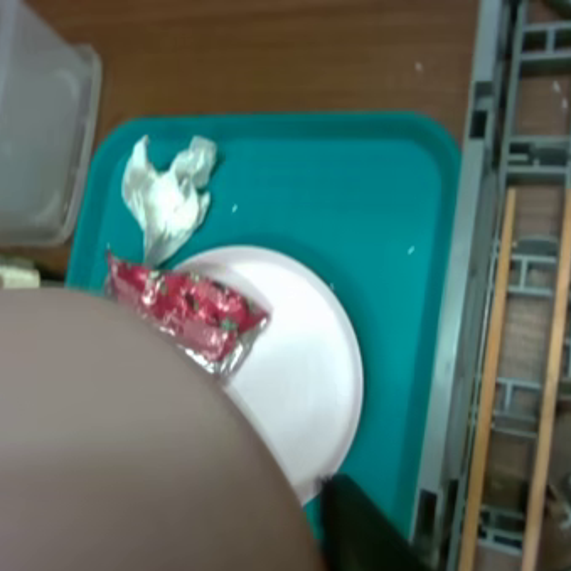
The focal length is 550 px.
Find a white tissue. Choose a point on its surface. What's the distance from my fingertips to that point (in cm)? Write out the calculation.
Where the fingertips would meet: at (247, 502), depth ≈ 9.5 cm
White tissue: at (164, 201), depth ≈ 41.0 cm
Ahead = object depth - fingertip depth = 41.0 - 9.5 = 31.5 cm
Right of the fingertips ≈ -6.3 cm
Down from the fingertips ≈ -11.0 cm
Distance = sqrt(ahead^2 + right^2 + down^2) = sqrt(31.5^2 + (-6.3)^2 + (-11.0)^2) = 34.0 cm
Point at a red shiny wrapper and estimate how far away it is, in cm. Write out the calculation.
Location: (197, 310)
Edges: (126, 261), (248, 349)
Apparent size = sqrt((248 - 126)^2 + (349 - 261)^2) = 150 px
Real size ≈ 10.6 cm
Distance from the camera = focal length * real size / apparent size = 550 * 10.6 / 150 = 38.9 cm
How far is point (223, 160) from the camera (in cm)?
42.4
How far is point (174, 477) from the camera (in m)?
0.074
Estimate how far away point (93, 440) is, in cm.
7.2
